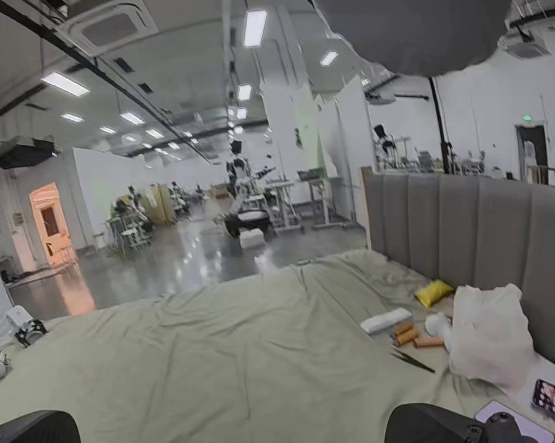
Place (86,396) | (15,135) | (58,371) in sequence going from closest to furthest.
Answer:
1. (86,396)
2. (58,371)
3. (15,135)

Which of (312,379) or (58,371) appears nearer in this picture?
(312,379)

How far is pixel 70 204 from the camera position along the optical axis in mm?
5661

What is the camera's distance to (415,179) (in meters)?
0.841

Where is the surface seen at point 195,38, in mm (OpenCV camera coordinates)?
(-1697, -4482, 5473)

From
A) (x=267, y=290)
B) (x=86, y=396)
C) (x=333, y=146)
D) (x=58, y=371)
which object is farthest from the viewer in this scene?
(x=333, y=146)

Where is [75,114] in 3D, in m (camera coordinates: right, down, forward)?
(-5.214, -3.239, 5.742)

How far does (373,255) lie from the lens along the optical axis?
113.9 cm

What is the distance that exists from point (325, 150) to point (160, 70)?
5272 mm

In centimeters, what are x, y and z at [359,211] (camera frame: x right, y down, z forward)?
(106.4, -14.8, 348.5)

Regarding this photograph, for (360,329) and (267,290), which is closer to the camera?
(360,329)

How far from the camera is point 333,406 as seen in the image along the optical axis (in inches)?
16.49

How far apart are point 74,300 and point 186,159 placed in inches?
193.29

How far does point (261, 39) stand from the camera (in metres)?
4.288

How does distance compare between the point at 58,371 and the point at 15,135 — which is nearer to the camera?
the point at 58,371

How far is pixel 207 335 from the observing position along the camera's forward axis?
72.7cm

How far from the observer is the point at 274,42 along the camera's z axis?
18.875 ft

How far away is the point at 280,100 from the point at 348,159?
318.7cm

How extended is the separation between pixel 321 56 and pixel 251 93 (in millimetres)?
2231

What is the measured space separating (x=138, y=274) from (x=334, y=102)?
3530mm

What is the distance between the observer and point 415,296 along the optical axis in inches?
29.38

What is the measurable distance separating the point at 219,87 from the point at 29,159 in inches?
215.16

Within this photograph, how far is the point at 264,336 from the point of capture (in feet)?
2.254
